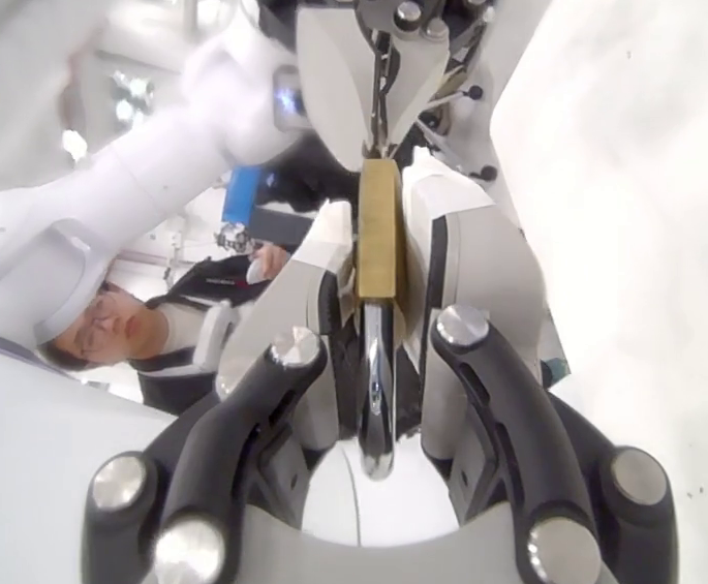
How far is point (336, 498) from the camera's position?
393 millimetres

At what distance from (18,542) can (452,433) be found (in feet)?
1.061

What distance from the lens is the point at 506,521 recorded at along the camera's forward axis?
0.067 meters

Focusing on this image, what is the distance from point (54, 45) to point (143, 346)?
413.3 cm

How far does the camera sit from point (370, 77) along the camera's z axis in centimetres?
15.0

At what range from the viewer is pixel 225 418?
7.9cm

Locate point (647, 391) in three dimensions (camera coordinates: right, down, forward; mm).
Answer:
(183, 64, 306)

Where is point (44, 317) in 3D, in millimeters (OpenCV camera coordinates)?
(-286, 24, 483)

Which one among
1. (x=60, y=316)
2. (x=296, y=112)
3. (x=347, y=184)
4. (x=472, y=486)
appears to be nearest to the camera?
(x=472, y=486)

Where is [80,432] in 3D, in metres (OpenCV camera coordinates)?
(-0.183, 0.093, 0.357)

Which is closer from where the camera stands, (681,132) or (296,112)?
(296,112)

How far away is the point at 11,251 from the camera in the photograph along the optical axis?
448mm

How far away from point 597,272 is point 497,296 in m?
0.317

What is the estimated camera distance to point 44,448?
34.0cm

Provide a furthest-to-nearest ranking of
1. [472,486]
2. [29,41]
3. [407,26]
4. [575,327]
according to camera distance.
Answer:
[29,41] → [575,327] → [407,26] → [472,486]

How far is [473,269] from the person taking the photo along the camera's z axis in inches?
3.55

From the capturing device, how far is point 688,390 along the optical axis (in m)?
0.275

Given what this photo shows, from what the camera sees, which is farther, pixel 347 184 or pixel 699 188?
pixel 347 184

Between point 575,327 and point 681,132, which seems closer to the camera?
point 681,132

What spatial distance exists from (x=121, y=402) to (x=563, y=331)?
1.136 feet

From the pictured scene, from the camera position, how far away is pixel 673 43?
0.302 meters

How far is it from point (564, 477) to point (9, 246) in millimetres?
503
